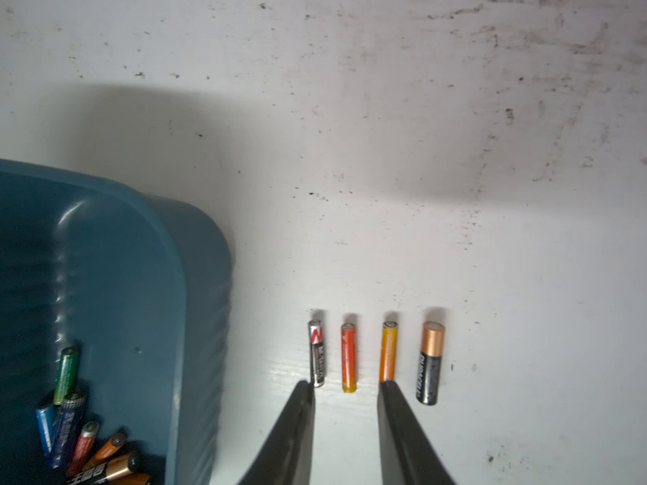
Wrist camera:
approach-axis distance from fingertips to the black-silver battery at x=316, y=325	3.0 in.
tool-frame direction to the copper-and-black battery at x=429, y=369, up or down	Down.
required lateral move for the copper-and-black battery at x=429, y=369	Right.
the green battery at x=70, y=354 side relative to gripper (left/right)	Left.
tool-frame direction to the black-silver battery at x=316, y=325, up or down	Down.
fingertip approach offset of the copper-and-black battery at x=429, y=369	2.3 in.
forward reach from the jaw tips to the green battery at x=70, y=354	3.4 in.
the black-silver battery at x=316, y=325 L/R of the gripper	Left.
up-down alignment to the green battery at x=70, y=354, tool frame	3.0 in down.
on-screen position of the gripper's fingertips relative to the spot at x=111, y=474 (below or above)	Above.
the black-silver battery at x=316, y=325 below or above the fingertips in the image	Above.
